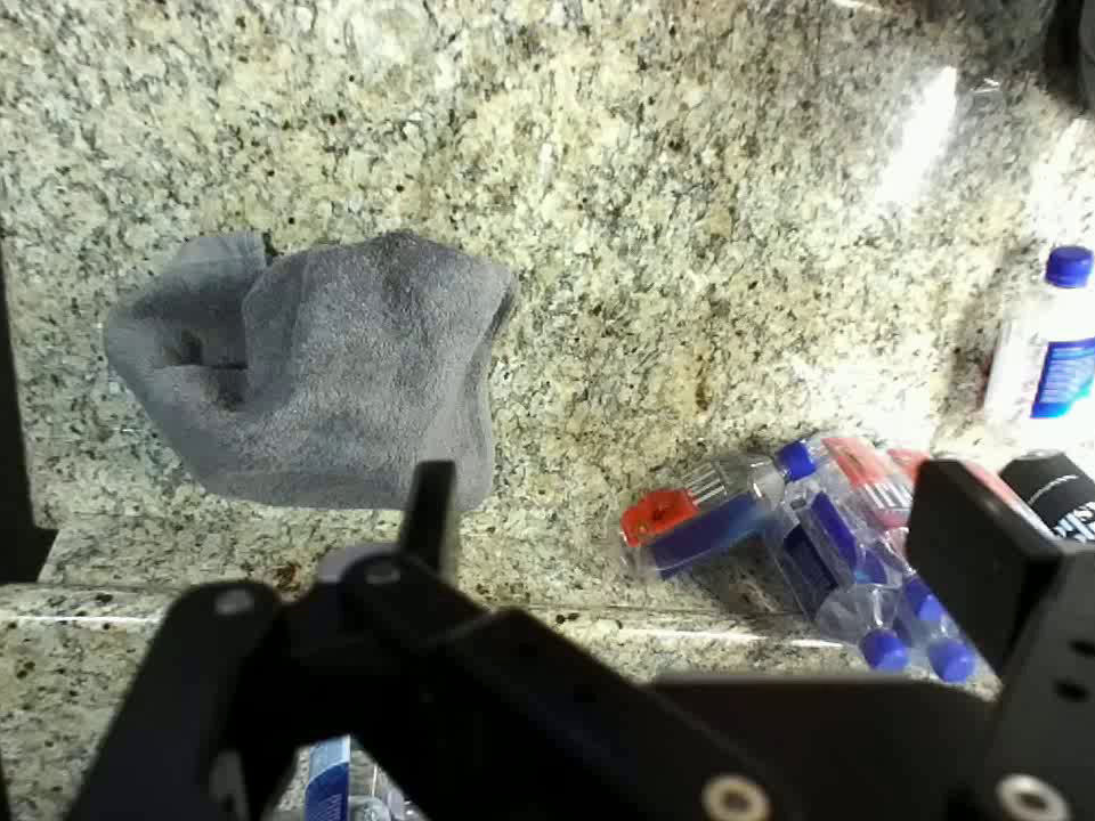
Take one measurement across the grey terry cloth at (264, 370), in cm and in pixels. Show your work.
Actual size ≈ 22.5 cm
Edges: (116, 370), (485, 370)
Size in the image = 485 - 116 = 369 px
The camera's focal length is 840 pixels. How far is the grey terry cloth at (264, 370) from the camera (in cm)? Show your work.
Depth = focal length · actual size / size in the image = 840 · 22.5 / 369 = 51.2 cm
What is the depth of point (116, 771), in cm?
8.1
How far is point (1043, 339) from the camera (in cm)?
68.7
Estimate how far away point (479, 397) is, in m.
0.577
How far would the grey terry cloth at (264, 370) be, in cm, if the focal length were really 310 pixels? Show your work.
Depth = focal length · actual size / size in the image = 310 · 22.5 / 369 = 18.9 cm
